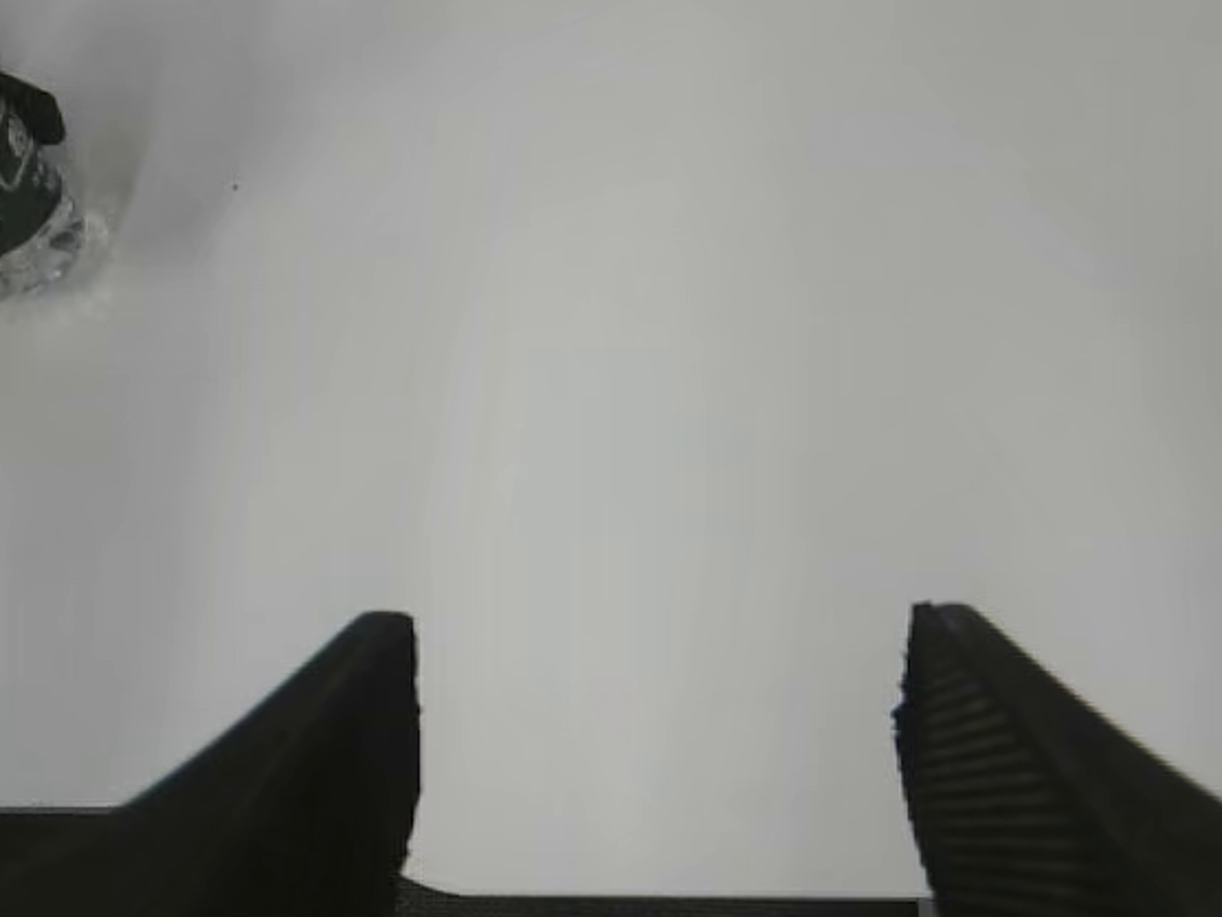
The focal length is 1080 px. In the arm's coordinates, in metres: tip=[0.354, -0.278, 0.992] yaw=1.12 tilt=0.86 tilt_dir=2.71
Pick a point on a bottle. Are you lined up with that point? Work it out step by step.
Bottle: at (23, 210)
Spot straight below the gripper: (666, 858)
Error right in the image ≈ -0.225 m
Error up in the image ≈ 0.217 m
Image right, in the arm's axes = (cos(yaw), sin(yaw)) = (cos(1.12), sin(1.12)) = (0.436, 0.900)
Image up, in the arm's axes = (-sin(yaw), cos(yaw)) = (-0.900, 0.436)
Move = error right × image right + error up × image up = -0.225 × (0.436, 0.900) + 0.217 × (-0.900, 0.436) = (-0.293, -0.108) m
New position = tip + move = (0.354, -0.278) + (-0.293, -0.108) = (0.061, -0.386) m
Distance to move = √((-0.293)² + (-0.108)²) = 0.312 m
Lined up (within 0.02 m)? 0.312 ≥ 0.02, so no
